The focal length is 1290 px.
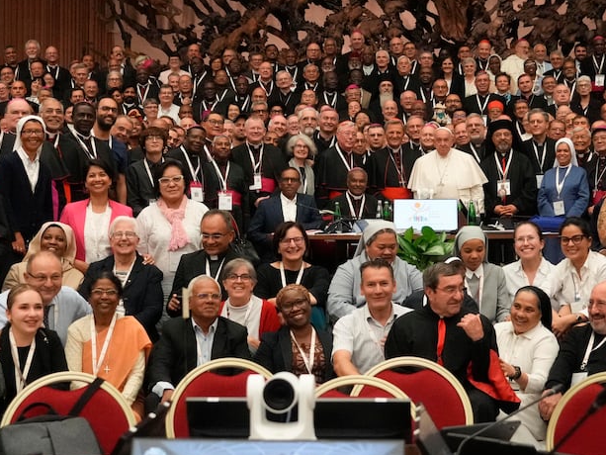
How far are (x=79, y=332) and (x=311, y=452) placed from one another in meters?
3.97

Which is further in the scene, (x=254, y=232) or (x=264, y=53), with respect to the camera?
(x=264, y=53)

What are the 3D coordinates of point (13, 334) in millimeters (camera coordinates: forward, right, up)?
(5651, -1254, -462)

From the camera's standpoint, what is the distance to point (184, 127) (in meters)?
10.3

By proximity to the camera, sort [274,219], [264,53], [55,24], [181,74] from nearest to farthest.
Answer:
1. [274,219]
2. [181,74]
3. [264,53]
4. [55,24]

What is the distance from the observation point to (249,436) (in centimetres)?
255

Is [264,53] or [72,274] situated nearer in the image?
[72,274]

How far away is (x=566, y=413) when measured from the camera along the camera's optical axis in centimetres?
402

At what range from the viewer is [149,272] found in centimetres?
707

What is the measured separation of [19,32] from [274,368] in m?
19.0

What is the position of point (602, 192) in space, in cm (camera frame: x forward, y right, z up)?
(913, 214, 25)

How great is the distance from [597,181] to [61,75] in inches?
329

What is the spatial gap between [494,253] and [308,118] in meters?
1.95

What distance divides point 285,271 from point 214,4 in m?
15.1

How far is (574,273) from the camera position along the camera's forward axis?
22.5ft

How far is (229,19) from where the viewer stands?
19.7 m

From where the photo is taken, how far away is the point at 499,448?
3171mm

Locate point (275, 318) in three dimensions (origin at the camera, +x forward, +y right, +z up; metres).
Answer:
(6.43, -0.14, -0.45)

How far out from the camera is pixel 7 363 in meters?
5.69

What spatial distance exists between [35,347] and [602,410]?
2666mm

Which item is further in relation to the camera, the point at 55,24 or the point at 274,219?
the point at 55,24

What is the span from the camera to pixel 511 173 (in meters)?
10.2

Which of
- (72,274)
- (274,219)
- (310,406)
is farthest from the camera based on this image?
(274,219)
